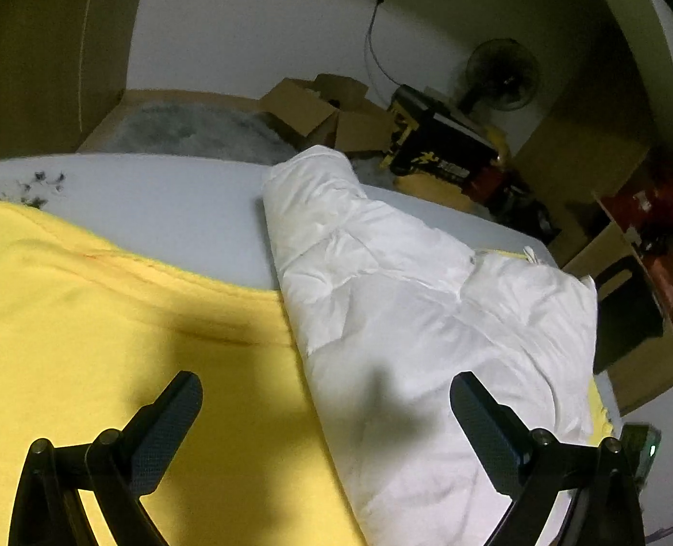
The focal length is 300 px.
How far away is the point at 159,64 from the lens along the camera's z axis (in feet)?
3.133

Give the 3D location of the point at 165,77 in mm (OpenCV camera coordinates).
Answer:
(-826, -977, 1026)

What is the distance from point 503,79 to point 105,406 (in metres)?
1.888

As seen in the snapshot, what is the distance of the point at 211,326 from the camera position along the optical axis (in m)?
0.227

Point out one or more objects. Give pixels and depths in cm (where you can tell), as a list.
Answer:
- white puffy quilted garment (419, 310)
- white table (155, 200): 29.0 cm
- fan (501, 75): 115.0 cm
- brown cabinet (44, 56)
- yellow cloth (92, 330): 17.4 cm

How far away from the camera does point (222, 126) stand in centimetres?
115.3

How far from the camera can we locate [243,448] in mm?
177

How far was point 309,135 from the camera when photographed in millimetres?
1052

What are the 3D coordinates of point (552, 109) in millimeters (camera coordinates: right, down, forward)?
(1693, -1311, 1582)

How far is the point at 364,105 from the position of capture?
3.887 ft

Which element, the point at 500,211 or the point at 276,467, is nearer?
the point at 276,467

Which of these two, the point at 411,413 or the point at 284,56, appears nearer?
the point at 411,413

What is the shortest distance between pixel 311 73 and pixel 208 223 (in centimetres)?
133.3

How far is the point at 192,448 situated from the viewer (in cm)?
16.1

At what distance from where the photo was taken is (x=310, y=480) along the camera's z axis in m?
0.179

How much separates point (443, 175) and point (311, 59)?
3.031 feet

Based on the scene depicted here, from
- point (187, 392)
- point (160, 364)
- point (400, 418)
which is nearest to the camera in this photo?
point (187, 392)

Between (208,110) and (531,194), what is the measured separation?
205.8 centimetres
